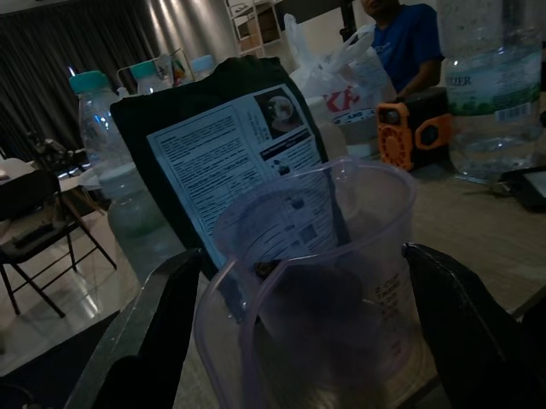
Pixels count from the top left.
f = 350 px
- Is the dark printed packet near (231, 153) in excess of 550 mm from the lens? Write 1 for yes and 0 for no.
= 0
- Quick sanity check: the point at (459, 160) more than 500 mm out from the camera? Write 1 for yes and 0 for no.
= 0
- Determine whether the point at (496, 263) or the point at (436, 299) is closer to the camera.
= point at (436, 299)
